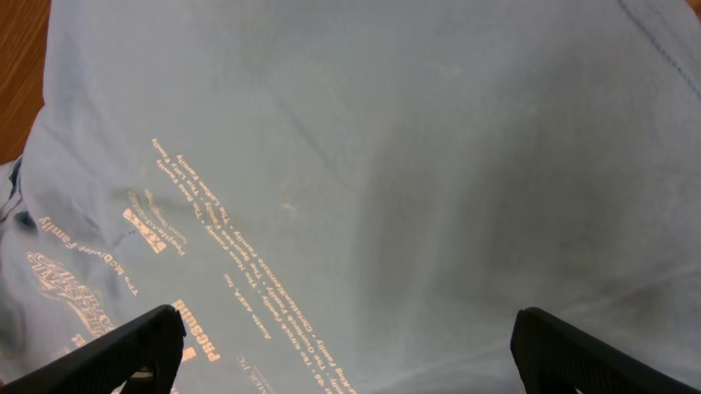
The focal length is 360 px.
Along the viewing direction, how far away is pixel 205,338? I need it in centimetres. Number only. 28.1
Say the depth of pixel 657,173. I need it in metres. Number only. 0.152
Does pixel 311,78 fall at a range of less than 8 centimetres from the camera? no
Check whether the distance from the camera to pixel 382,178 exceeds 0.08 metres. yes
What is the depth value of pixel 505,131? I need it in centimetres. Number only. 17.0
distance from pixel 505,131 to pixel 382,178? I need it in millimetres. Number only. 66
